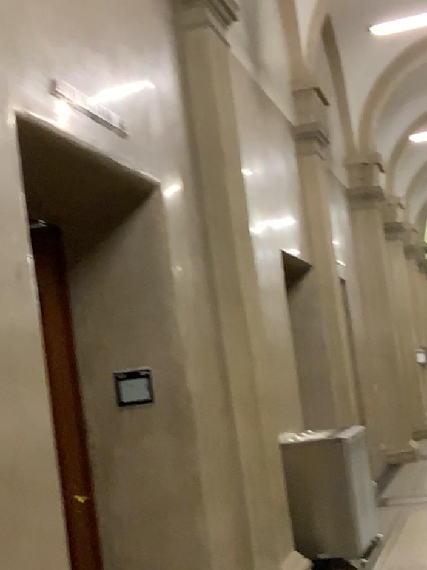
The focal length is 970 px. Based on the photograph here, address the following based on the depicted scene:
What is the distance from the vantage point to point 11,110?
391 centimetres

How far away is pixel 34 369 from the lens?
367 centimetres

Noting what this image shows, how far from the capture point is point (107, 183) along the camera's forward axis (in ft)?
16.4

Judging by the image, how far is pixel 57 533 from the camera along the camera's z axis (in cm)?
341

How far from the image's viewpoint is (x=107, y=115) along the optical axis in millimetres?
4746

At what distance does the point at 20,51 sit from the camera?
4073 mm

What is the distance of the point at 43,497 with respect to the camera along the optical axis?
3426mm
